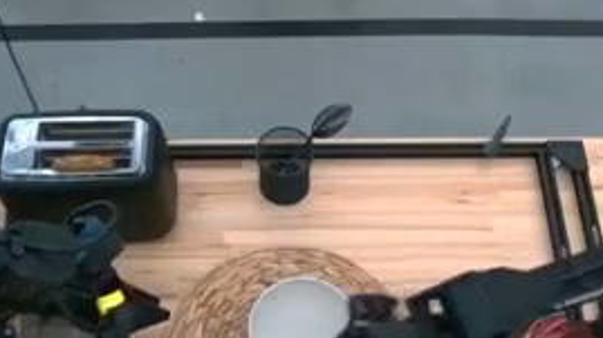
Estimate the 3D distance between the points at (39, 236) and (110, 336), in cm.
12.2
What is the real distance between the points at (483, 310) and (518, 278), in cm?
4.6
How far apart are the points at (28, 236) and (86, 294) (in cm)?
11.5
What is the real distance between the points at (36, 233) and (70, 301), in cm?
10.7
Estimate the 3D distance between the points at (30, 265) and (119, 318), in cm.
10.4
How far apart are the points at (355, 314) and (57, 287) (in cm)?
32.3
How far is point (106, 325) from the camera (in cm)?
70.4
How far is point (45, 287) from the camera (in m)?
0.72
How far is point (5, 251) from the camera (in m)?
0.64
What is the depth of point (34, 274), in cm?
64.2
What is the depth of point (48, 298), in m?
0.73
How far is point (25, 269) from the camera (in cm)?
64.0
